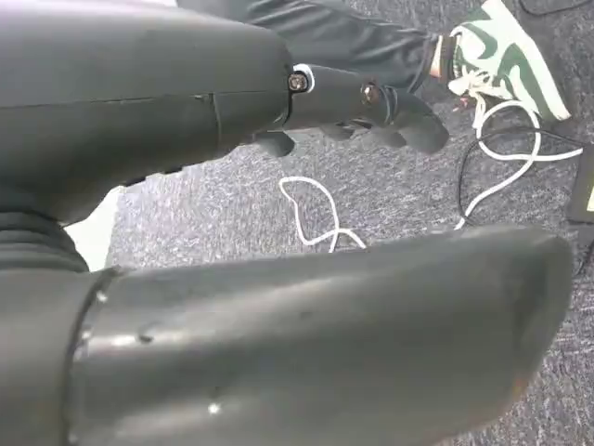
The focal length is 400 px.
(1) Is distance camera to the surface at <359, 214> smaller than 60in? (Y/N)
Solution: Y
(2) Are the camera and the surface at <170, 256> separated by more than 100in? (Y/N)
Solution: N
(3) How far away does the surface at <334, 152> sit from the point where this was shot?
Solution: 33.7in
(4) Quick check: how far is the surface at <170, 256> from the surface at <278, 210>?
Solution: 19.1in
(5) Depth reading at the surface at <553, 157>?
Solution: 20.5in
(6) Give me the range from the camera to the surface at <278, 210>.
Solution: 37.1in
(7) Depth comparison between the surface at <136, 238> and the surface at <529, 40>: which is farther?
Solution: The surface at <136, 238>
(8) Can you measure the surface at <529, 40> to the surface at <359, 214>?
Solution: 15.6in
